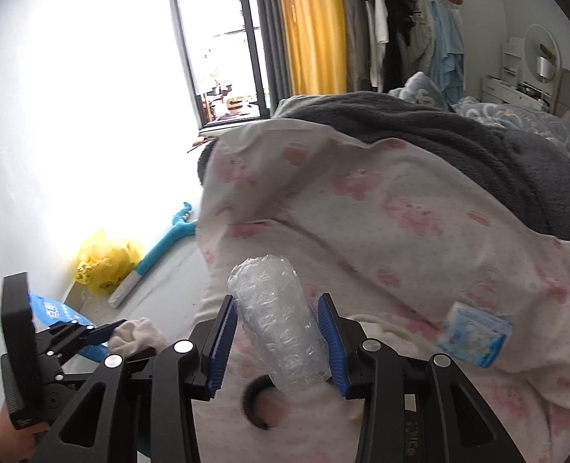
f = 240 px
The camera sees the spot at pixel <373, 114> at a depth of 28 cm.
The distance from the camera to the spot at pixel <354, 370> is 7 cm.
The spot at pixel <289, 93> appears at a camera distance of 162 cm.
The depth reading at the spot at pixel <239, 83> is 265 cm.
